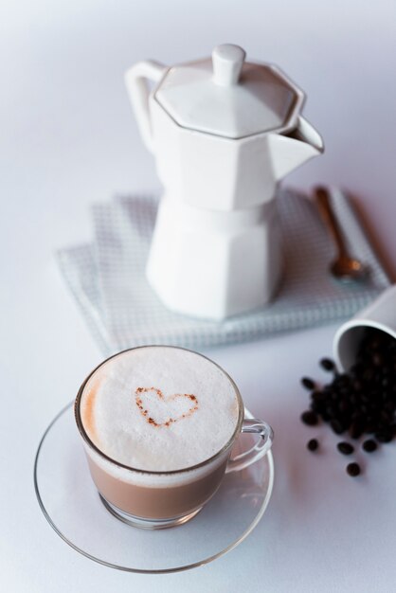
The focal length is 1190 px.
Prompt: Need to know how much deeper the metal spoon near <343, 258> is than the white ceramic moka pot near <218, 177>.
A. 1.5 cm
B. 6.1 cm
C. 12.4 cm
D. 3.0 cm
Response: C

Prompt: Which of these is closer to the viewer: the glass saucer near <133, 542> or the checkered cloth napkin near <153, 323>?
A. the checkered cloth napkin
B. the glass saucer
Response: B

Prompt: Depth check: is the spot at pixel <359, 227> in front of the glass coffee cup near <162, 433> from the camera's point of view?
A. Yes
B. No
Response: B

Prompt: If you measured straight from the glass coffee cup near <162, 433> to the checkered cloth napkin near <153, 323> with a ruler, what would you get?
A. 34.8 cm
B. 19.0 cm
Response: B

